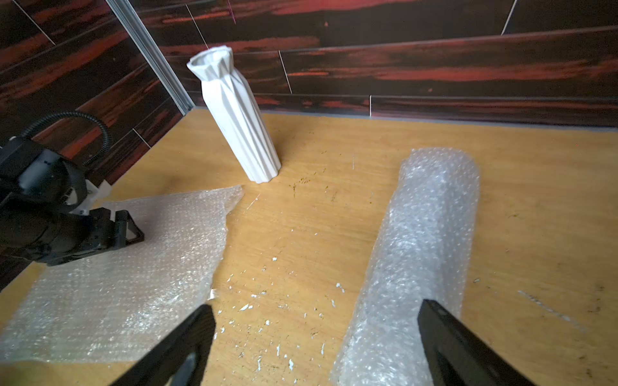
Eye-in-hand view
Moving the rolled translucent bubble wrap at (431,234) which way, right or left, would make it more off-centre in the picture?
right
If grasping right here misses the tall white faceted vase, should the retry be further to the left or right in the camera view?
left
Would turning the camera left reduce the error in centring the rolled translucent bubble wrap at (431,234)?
no
